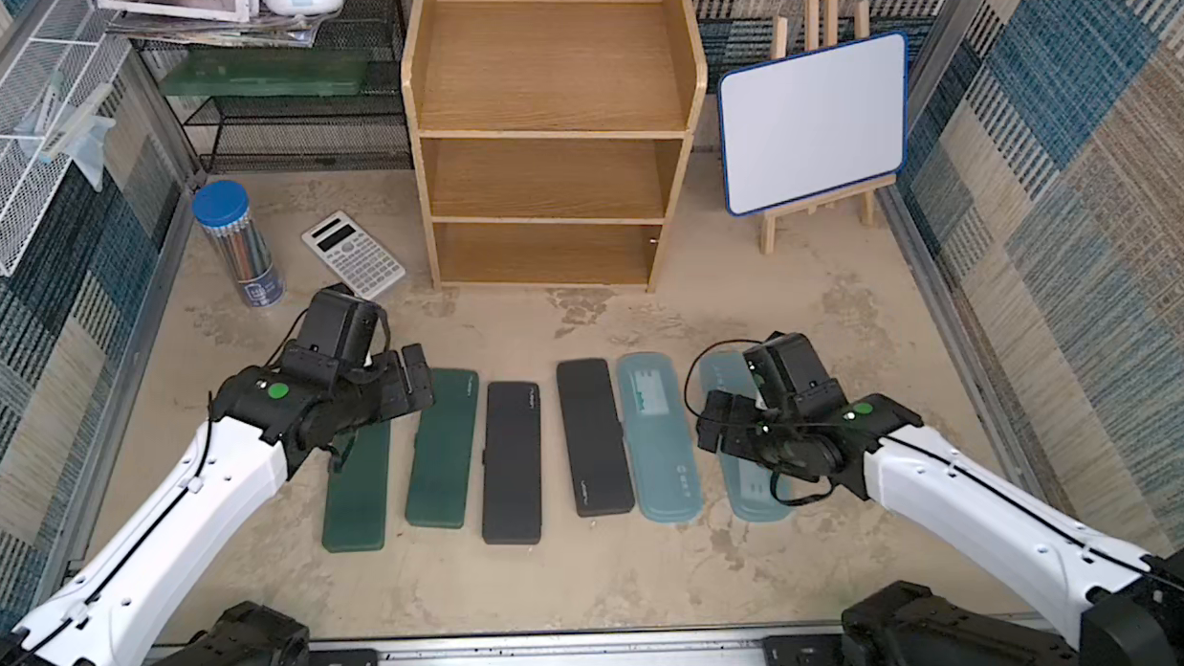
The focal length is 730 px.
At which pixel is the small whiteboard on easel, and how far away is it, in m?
(796, 128), 1.005 m
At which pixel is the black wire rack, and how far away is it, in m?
(231, 134), 1.209 m
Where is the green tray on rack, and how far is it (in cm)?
(200, 71), 100.9 cm
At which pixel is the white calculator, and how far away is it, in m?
(337, 238), 1.122 m
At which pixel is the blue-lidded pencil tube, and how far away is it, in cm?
(223, 206), 90.8 cm
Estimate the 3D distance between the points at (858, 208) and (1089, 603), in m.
0.763
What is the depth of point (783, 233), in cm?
111.2
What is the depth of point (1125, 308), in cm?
78.7
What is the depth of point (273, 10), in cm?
89.0
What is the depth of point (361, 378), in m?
0.672
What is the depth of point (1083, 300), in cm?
85.0
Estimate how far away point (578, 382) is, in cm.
95.9
